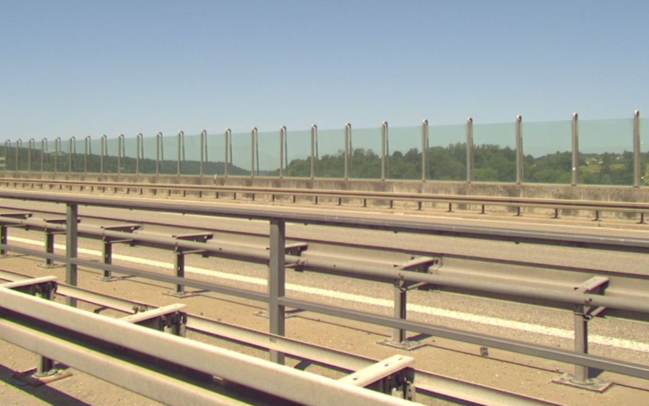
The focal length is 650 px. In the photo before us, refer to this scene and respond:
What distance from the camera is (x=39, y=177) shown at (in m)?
47.1

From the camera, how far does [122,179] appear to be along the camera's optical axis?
4021 cm

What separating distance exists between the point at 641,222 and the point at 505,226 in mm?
4467

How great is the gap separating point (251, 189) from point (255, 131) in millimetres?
2892

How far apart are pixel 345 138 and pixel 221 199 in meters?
8.73

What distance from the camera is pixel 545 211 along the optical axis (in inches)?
933

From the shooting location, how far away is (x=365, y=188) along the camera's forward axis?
2854 cm

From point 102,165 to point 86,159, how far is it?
2119mm

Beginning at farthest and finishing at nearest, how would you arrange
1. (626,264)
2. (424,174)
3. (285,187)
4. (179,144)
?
1. (179,144)
2. (285,187)
3. (424,174)
4. (626,264)

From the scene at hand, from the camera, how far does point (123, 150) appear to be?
40.8 metres

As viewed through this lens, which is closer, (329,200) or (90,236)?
(90,236)

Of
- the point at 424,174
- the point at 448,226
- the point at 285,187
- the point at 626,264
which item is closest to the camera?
the point at 626,264

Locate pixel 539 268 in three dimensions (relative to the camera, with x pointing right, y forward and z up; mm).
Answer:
(3440, 10705, -999)

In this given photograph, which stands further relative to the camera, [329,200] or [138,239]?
[329,200]

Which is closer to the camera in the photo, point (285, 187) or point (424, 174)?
point (424, 174)

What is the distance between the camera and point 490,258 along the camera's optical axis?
39.5ft

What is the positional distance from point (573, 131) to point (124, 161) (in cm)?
2786

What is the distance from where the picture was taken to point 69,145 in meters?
44.2

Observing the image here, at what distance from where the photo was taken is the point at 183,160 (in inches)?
1457

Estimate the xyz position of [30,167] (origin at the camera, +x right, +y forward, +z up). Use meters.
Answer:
(-22.34, 48.32, 2.63)

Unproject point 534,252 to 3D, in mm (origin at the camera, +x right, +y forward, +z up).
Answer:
(4218, 13435, -948)

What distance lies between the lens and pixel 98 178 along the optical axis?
138ft

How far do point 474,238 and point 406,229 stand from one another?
9.37ft
